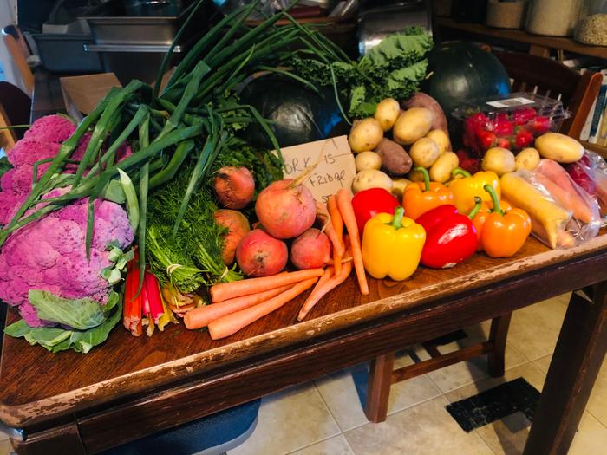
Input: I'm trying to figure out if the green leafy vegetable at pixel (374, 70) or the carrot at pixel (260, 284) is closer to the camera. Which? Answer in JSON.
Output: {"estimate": "carrot"}
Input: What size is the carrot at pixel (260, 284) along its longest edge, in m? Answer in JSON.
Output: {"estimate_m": 0.18}
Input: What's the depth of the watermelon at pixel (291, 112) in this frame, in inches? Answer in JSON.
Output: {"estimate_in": 52}
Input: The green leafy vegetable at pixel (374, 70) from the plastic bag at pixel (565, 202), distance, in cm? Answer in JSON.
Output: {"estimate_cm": 45}
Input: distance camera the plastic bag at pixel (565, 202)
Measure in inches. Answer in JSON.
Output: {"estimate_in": 46}
